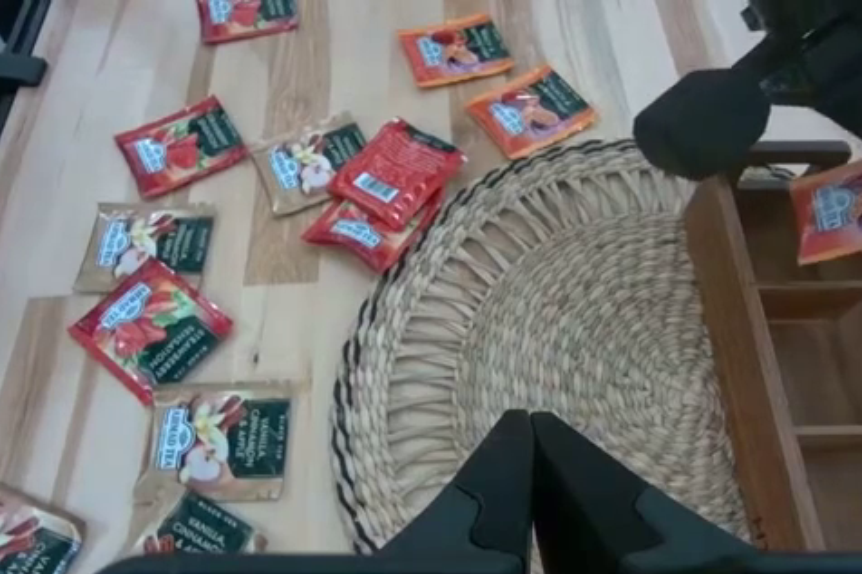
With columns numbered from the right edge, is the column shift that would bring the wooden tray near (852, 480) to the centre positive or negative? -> positive
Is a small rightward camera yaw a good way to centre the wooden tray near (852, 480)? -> yes
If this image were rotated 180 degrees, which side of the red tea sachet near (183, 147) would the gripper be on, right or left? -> left
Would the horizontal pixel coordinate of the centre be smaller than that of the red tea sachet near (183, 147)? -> no
